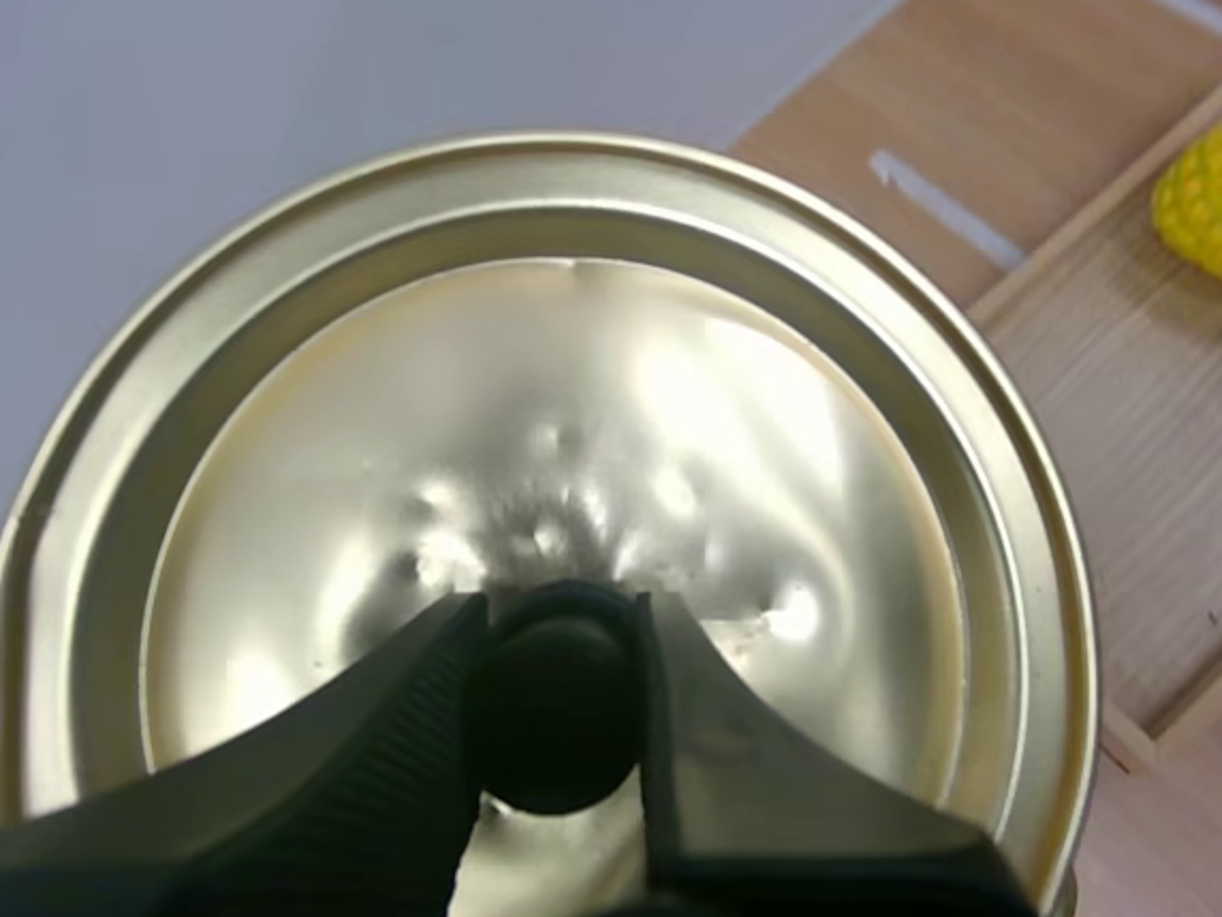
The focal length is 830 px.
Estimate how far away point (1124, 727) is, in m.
0.278
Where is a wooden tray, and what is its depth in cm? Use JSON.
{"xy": [1171, 383], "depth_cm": 33.0}
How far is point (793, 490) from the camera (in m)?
0.152
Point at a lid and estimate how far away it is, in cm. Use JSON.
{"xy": [515, 362], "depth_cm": 15.5}
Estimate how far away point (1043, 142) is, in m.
0.386
